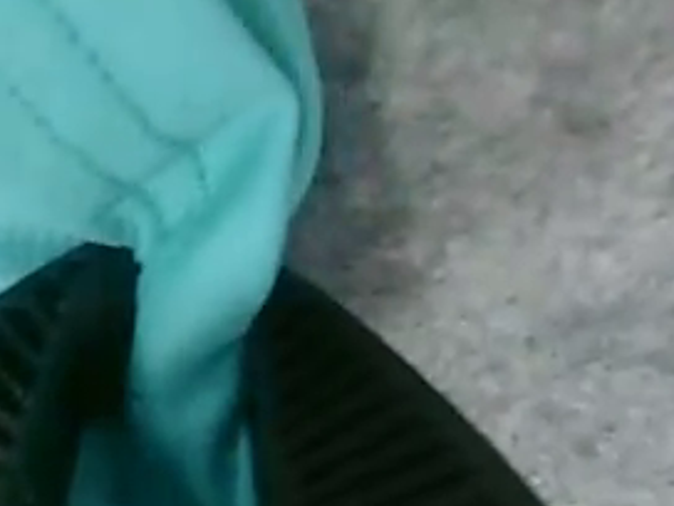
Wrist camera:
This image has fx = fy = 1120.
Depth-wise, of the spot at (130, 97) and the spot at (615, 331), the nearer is the spot at (130, 97).
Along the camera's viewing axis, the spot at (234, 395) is 5 in out.
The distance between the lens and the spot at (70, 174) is 5 in.
